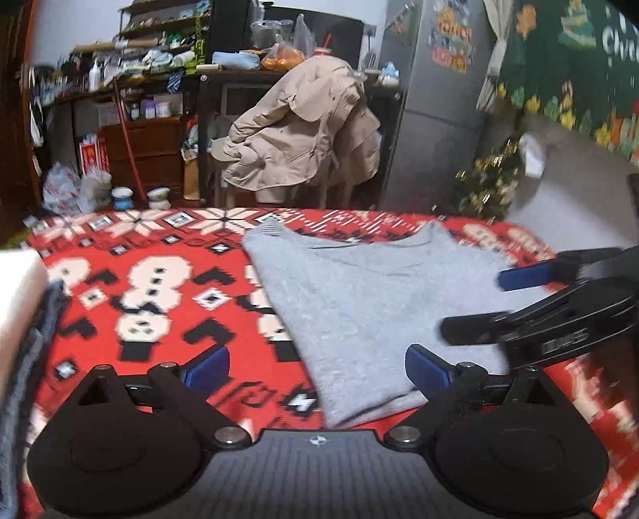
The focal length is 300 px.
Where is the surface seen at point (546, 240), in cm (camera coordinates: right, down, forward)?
(105.8, -17.9, 107.7)

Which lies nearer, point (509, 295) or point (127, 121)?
point (509, 295)

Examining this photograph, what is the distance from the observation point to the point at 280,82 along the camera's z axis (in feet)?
2.833

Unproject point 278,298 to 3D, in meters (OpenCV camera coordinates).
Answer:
(-0.037, 0.018, 0.269)

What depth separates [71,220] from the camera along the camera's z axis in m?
0.340

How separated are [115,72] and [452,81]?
1.797 metres

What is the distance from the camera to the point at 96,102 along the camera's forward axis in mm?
1099

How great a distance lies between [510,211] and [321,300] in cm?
147.3

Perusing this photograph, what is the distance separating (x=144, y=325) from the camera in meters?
0.227

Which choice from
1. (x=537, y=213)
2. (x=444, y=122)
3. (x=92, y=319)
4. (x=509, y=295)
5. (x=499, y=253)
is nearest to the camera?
(x=92, y=319)

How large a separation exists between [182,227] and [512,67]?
1427 millimetres

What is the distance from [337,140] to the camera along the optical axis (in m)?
0.923

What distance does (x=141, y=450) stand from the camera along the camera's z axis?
46 millimetres

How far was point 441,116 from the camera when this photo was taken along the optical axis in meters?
1.269

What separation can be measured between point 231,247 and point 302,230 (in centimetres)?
10.4

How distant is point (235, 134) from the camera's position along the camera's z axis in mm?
938

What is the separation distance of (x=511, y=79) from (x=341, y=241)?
126.2 cm

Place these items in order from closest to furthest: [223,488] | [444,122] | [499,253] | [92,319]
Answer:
[223,488]
[92,319]
[499,253]
[444,122]

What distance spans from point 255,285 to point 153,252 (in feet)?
0.452

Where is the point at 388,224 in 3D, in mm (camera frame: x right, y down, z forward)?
(109, -83, 447)

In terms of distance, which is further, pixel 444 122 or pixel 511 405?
pixel 444 122

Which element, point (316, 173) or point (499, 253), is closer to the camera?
point (499, 253)

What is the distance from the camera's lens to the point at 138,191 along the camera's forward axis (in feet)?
4.600
